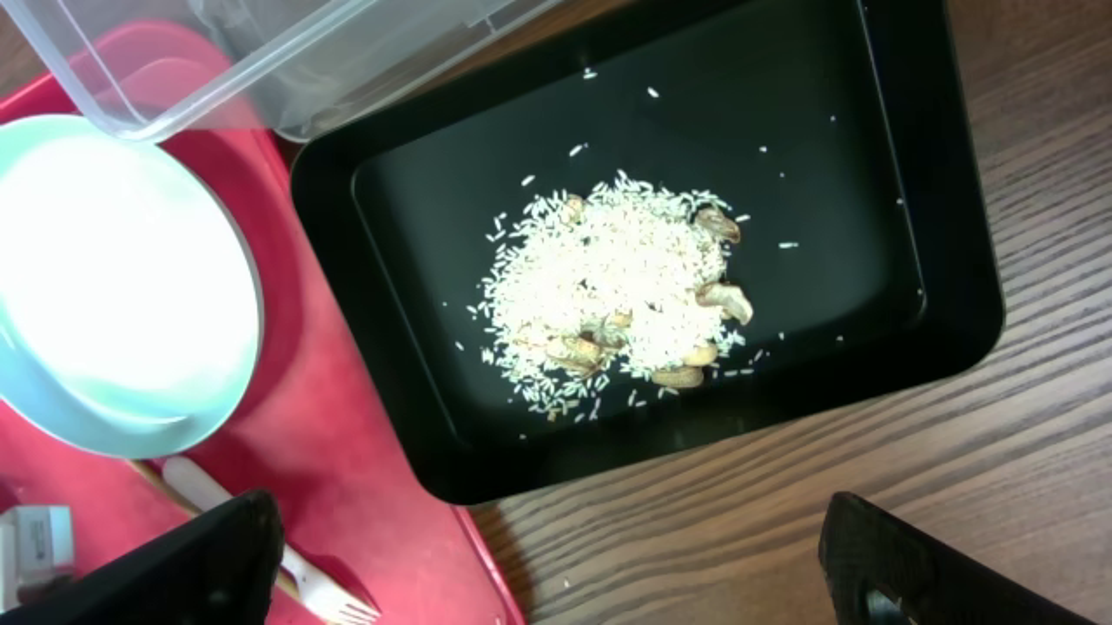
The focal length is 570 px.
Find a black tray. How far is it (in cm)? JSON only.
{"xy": [869, 348], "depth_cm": 27.2}
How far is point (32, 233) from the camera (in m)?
0.305
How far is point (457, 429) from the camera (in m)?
0.310
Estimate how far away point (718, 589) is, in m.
0.318
